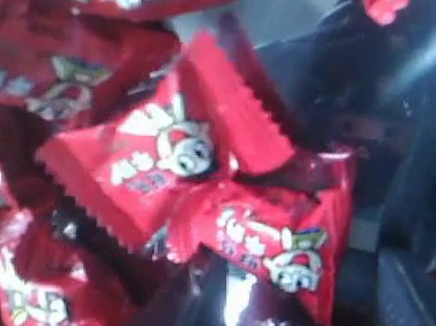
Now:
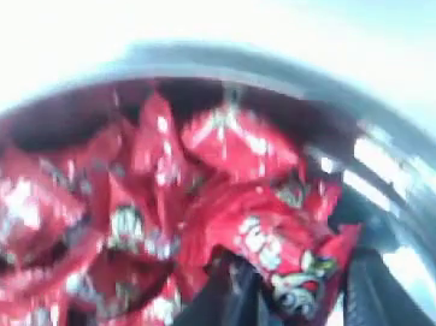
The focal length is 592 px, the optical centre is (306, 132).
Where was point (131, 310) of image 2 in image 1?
[101, 116]
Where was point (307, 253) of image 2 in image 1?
moved
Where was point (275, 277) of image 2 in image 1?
moved
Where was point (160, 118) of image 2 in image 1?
out of view
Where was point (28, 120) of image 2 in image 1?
out of view
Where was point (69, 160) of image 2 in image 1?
out of view
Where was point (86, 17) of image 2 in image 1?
out of view
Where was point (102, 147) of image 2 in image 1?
out of view
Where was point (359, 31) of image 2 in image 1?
out of view
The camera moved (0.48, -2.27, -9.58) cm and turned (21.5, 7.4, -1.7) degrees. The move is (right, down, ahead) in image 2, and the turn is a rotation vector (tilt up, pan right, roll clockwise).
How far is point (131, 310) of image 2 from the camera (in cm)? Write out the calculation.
Same point in image 1: (101, 116)
Lens distortion: small
With the camera's turn undone = (101, 116) rotated by (-21.5, -7.4, 1.7) degrees = (-9, 345)
Disparity in x = -9 − 131 = -140 px
Pixels from centre = -9 − 306 = -315 px
Depth = (focal length × move right − pixels from centre × move ahead) ÷ disparity = (592 × 0.48 − (-315) × (-9.58)) ÷ (-140) = (284.16 − 3017.7) ÷ (-140) = -2733.54 ÷ (-140) = 19.5 cm
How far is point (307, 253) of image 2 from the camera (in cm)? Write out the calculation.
Same point in image 1: it moved, so can't triangulate
Depth ≈ 10.5 cm
